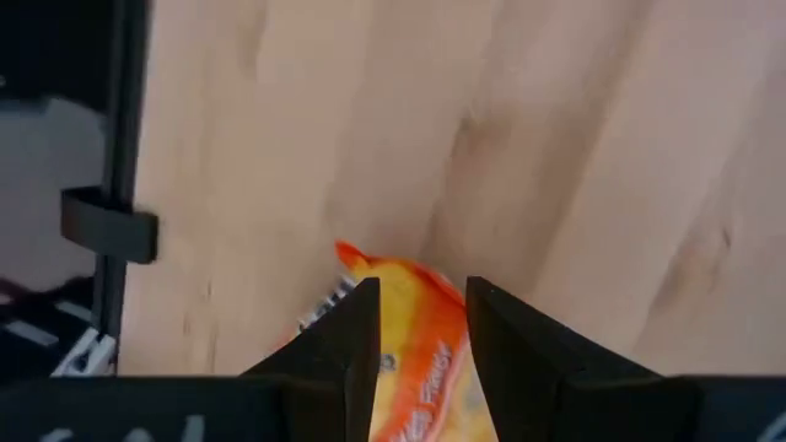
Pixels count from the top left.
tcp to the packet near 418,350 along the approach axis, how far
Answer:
11 mm.
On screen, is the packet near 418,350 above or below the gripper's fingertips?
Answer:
Below.
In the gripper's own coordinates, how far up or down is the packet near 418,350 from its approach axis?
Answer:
28 mm down.
